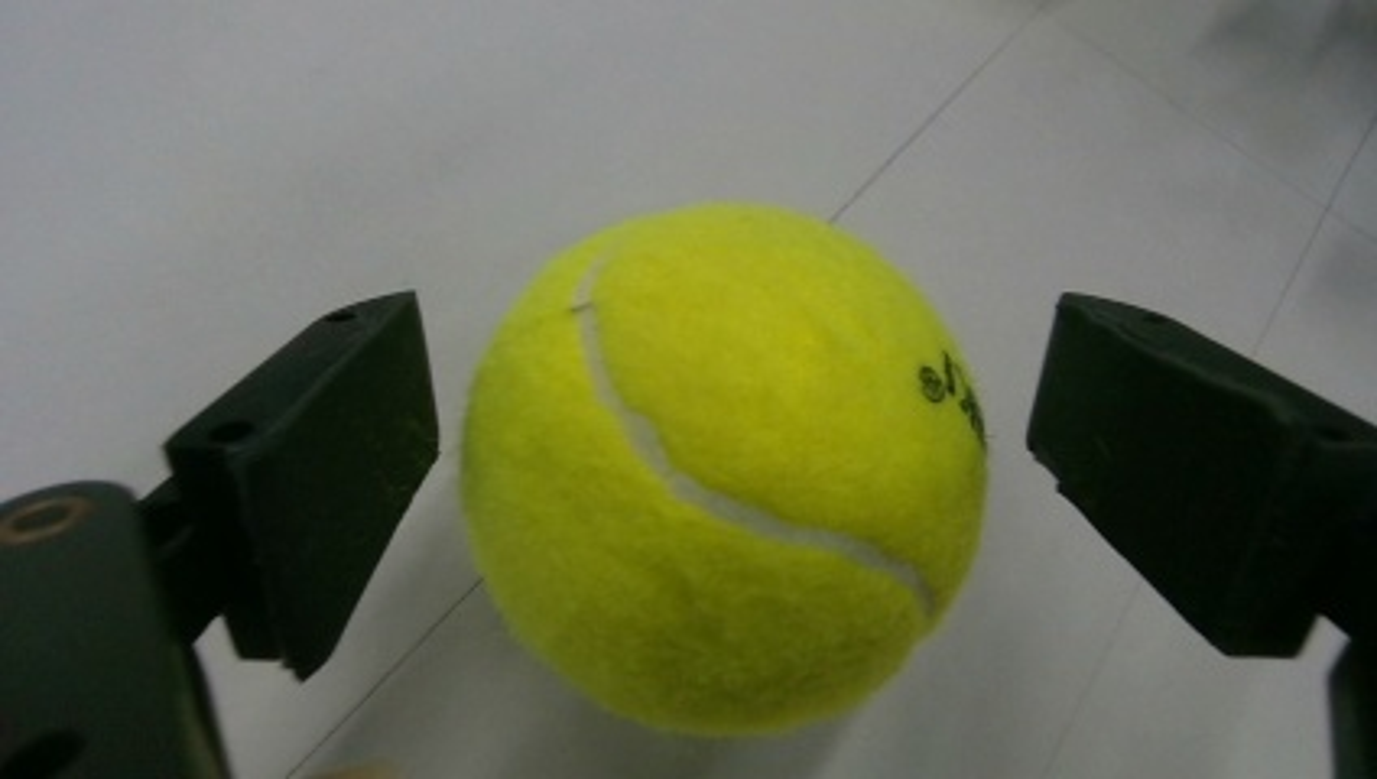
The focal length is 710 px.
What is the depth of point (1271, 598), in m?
0.07
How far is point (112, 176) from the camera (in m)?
0.13
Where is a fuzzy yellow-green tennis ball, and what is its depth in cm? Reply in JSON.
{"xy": [725, 430], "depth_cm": 6.3}
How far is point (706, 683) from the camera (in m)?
0.07
